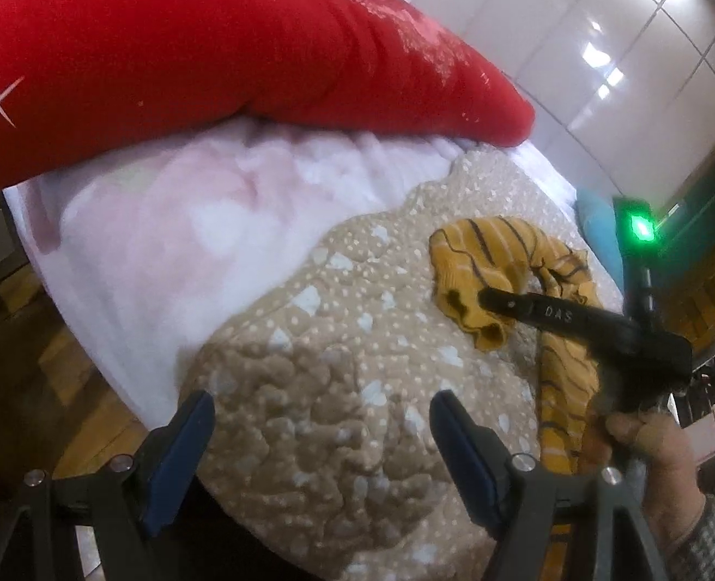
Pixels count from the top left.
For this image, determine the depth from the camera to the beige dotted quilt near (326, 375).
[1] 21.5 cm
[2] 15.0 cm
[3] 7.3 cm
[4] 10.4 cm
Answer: 2
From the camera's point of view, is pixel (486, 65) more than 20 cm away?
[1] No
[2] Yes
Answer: 2
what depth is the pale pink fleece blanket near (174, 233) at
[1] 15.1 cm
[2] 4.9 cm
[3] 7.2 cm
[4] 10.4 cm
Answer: 1
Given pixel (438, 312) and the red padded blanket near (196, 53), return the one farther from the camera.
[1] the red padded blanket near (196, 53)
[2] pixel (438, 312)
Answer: 2
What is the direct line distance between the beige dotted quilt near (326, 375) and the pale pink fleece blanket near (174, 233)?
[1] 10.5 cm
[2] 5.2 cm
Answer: 1
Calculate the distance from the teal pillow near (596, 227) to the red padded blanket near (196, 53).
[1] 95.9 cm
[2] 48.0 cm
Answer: 1
